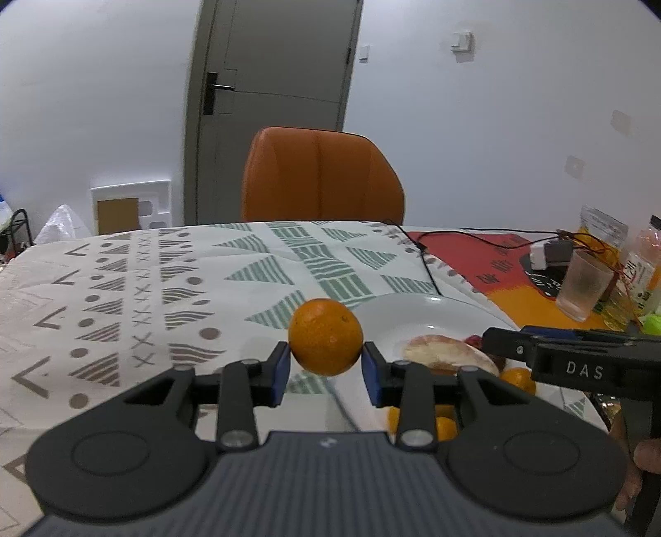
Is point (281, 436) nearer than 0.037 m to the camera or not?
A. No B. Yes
A
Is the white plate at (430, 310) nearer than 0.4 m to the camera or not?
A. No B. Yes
B
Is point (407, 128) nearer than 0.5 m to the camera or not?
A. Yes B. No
B
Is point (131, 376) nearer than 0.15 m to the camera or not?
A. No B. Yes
A
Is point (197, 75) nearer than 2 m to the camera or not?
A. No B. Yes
B
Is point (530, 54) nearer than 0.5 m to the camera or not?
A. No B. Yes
A
